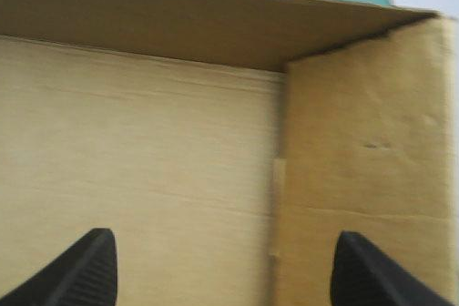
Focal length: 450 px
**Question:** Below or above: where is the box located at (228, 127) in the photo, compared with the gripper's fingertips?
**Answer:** above

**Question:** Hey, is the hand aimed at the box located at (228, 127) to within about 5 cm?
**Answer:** yes

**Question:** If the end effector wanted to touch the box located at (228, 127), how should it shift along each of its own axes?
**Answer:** 0.3 cm right, 2.5 cm down, 18.8 cm forward

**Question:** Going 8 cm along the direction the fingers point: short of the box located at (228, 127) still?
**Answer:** yes

